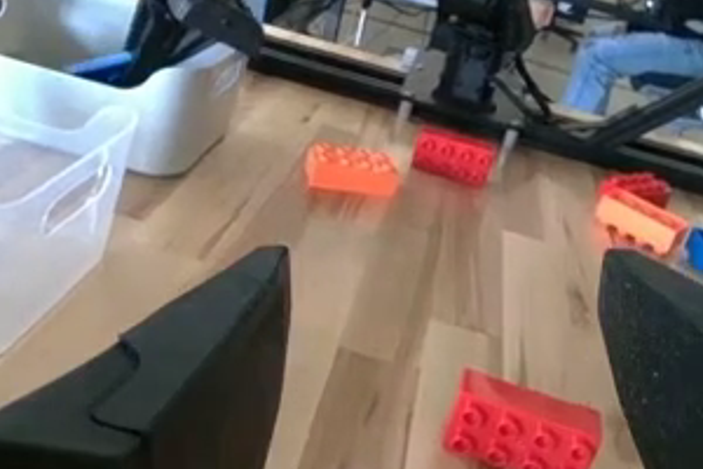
Input: Confirm or deny: the red block at (521, 430) is wider than 0.078 metres.
Output: No
Input: Guess the length of the red block at (521, 430). In metres, please. A rough figure will do. Leave out the unit.
Output: 0.06
Input: How far would I have to move to get from the red block at (521, 430) to the orange block at (350, 170) in a straight line, in metres? A rough figure will do. Leave out the unit.
Output: 0.26
